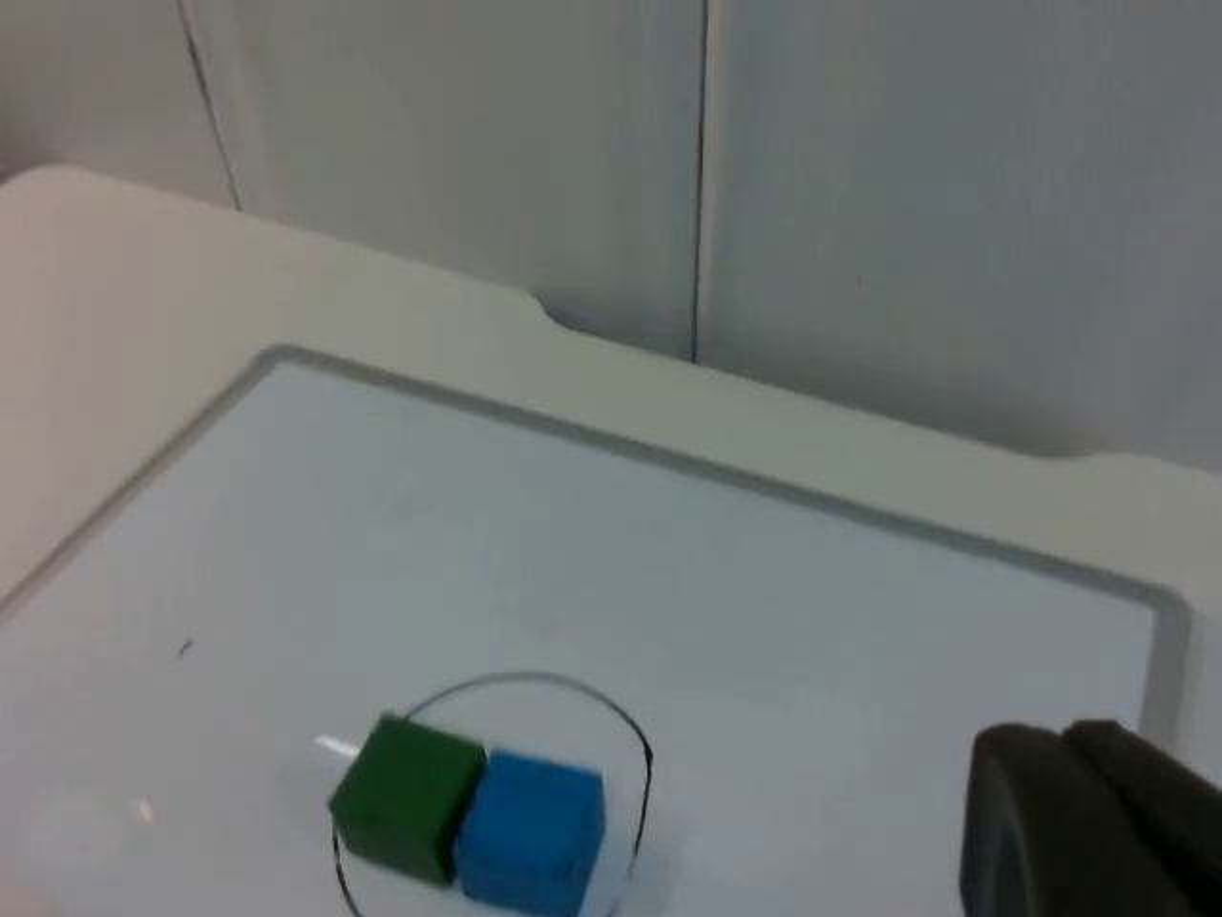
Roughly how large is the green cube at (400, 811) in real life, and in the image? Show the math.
Actual span ≈ 6.0 cm
Endpoints: (383, 864), (428, 728)
Apparent span = sqrt((428 - 383)^2 + (864 - 728)^2) = 143 px
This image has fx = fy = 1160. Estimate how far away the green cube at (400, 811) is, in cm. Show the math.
Distance from the camera = focal length * actual span / apparent span = 1160 * 6.0 / 143 = 48.7 cm
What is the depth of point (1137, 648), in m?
0.584
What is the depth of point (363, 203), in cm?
83.2
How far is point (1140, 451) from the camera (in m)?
0.703
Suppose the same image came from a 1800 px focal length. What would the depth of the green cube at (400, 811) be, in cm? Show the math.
Distance from the camera = focal length * actual span / apparent span = 1800 * 6.0 / 143 = 75.5 cm
